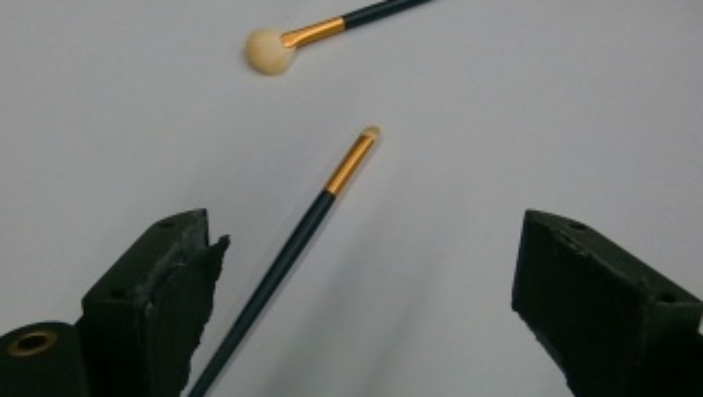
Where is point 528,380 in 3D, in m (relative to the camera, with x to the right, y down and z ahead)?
(0.069, 0.072, 0.189)

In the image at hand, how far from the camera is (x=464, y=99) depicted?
0.812ft

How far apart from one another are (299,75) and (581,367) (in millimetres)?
206

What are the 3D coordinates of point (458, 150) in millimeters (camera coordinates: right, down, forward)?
(51, -23, 234)

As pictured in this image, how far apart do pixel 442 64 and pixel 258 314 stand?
0.160 m

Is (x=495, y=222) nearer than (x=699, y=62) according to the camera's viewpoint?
Yes

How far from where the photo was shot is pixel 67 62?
256 mm

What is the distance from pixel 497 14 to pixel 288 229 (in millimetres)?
171

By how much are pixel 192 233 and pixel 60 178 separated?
0.176 metres

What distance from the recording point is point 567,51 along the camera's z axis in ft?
0.861

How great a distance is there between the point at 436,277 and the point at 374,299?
2.8 centimetres

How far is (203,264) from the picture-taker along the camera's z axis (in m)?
0.089

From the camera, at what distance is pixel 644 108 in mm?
247

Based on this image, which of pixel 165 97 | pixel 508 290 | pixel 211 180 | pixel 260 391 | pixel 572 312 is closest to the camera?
pixel 572 312

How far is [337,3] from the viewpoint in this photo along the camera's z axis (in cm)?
27.6

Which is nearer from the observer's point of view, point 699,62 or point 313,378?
point 313,378

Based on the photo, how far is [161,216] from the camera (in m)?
0.216

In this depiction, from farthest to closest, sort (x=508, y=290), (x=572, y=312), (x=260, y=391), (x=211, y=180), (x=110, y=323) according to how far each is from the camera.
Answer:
(x=211, y=180) → (x=508, y=290) → (x=260, y=391) → (x=572, y=312) → (x=110, y=323)

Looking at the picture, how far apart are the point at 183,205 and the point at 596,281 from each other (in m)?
0.183

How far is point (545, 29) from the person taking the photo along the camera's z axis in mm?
269

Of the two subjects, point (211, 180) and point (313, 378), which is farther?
point (211, 180)

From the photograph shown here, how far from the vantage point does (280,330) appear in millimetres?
195

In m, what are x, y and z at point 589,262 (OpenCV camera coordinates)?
(0.039, 0.011, 0.081)
